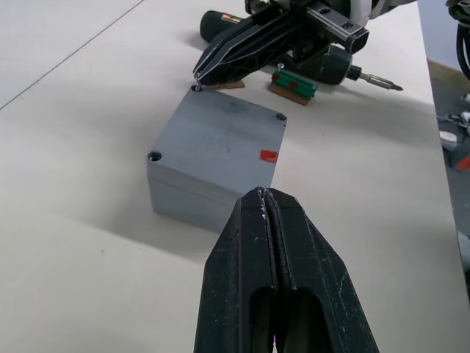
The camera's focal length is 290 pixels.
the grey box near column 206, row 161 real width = 6.7 cm.
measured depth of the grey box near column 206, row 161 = 16.1 cm.
